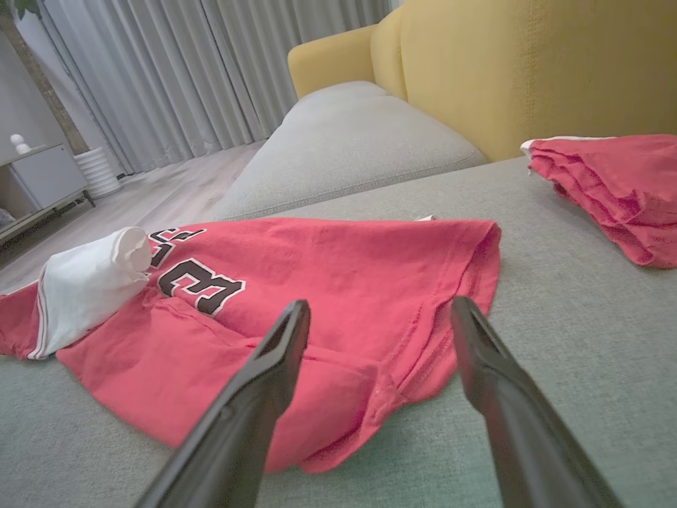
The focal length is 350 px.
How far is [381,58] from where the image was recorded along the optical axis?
199.5 cm

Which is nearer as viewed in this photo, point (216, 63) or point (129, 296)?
point (129, 296)

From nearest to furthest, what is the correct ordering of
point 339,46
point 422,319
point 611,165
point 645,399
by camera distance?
point 645,399 < point 422,319 < point 611,165 < point 339,46

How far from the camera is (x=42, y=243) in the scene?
2.344 meters

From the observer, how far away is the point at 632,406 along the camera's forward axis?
0.143m

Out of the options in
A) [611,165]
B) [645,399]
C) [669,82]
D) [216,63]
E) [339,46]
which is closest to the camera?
[645,399]

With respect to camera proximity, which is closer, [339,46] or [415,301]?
[415,301]

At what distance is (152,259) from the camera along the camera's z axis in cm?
30.9

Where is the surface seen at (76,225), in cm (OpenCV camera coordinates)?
(-178.5, -18.9, 255.2)

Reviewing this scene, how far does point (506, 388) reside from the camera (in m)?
0.072

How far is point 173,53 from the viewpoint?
11.279 feet

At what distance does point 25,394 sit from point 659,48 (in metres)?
0.863

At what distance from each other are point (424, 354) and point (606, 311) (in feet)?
0.372

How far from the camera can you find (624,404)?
0.144 metres

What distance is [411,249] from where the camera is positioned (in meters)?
0.252

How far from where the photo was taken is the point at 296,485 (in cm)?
15.9

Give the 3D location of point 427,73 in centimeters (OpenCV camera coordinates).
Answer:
(27.7, -56.3, 110.4)

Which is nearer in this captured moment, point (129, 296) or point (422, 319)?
point (422, 319)

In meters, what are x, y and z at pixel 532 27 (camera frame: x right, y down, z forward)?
(0.284, -0.333, 0.502)

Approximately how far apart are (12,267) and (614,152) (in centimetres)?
274.9

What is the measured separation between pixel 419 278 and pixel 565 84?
1.595 feet

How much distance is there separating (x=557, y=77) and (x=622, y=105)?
12.4 cm

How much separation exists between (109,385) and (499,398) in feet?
0.825
